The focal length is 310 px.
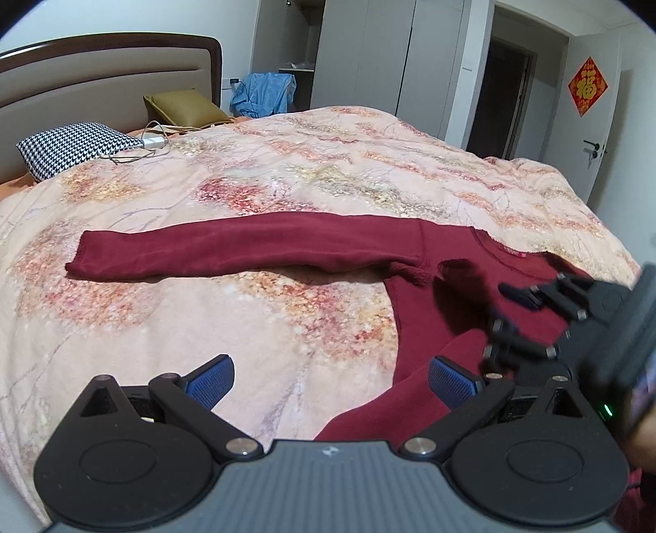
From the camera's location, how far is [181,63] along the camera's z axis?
50.25 inches

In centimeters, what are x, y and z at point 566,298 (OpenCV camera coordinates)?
(19.2, 1.1, 19.7)

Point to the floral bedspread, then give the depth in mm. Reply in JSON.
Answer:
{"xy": [229, 319], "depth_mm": 251}

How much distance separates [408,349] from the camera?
25.8cm

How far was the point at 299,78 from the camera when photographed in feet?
8.402

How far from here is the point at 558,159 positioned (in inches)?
76.38

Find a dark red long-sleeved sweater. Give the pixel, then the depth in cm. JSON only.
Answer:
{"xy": [426, 295], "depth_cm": 32.5}

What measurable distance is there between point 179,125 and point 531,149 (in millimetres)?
3841

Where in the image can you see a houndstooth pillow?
[78,147]

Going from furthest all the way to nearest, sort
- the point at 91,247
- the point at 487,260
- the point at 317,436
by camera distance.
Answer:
the point at 487,260, the point at 91,247, the point at 317,436

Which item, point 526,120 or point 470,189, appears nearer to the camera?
point 470,189

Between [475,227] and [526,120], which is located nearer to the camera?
[475,227]

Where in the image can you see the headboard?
(102, 78)

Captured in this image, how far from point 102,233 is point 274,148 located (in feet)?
1.818

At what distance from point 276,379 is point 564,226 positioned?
0.846m

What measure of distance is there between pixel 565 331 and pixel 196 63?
6.950 feet

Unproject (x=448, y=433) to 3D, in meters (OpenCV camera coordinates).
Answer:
(0.028, 0.036, 0.064)

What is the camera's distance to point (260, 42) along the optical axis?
2099mm

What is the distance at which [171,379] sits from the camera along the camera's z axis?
9.4cm

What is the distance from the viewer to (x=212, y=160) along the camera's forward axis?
2.033 ft

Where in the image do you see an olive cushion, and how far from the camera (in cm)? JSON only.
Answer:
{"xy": [184, 109], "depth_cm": 125.7}

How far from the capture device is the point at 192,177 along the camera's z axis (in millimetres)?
531
